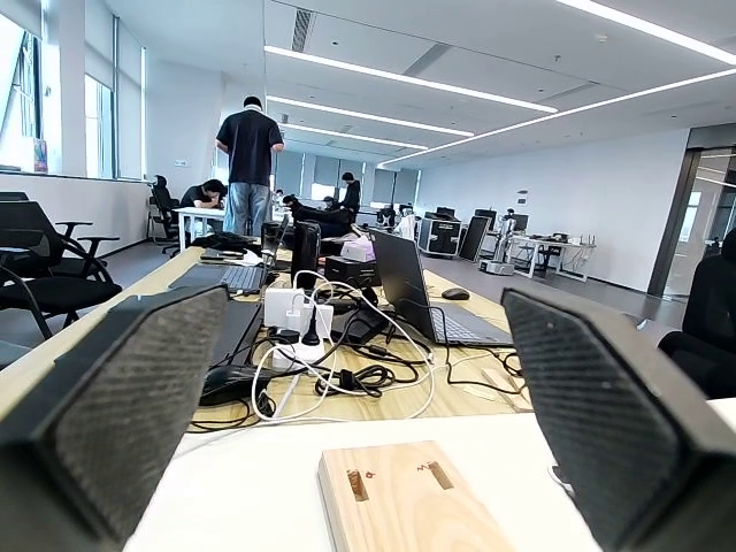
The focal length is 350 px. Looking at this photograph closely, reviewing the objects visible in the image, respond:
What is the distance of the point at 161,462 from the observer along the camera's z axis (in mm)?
68

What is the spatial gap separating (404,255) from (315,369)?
14.61 inches

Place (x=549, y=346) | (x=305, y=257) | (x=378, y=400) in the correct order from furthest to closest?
(x=305, y=257) → (x=378, y=400) → (x=549, y=346)

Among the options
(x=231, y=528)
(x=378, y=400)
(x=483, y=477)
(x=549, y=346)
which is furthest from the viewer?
(x=378, y=400)

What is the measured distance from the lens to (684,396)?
0.05 meters

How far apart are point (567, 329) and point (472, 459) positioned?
17.49 inches

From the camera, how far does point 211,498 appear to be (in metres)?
0.35

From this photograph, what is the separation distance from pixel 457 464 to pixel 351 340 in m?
0.37

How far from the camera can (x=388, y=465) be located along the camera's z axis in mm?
384

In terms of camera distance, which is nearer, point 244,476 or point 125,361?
point 125,361

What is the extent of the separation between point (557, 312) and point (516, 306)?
0.01m

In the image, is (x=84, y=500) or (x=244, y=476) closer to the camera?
(x=84, y=500)

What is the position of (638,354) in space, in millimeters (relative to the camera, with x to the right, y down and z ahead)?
(44, 11, 57)

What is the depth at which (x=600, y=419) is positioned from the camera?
60mm

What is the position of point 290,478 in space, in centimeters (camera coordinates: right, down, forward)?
(-8.3, 21.4, 38.4)

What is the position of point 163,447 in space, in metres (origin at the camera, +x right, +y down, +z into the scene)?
(-0.040, 0.032, 0.069)

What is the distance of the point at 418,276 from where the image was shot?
0.80 m

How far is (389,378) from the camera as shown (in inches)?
24.47

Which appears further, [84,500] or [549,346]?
[549,346]

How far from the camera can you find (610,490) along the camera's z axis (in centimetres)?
5.8

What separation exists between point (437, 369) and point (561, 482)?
29.6cm

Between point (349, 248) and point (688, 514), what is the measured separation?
1.32m

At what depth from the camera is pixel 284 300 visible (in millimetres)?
697
